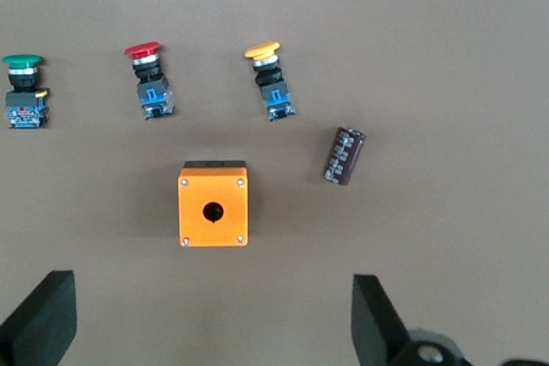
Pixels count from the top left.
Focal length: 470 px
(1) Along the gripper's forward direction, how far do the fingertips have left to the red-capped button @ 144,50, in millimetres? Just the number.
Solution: 341
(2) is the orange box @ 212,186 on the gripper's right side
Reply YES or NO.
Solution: NO.
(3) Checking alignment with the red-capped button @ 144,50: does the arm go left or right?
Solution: left
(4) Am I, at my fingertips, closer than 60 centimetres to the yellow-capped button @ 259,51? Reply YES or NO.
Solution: YES.
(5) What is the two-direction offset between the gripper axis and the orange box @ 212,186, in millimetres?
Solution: left by 24, down by 53
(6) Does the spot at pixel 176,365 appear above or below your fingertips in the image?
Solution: Below.
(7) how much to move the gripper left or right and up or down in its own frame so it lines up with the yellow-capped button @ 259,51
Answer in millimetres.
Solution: right by 24, up by 86
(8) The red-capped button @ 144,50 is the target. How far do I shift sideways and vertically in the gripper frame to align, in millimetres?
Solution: left by 95, up by 87
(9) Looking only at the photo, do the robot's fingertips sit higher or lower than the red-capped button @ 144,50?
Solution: Lower.
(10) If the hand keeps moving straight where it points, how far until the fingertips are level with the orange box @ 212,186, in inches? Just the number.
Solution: 12.8
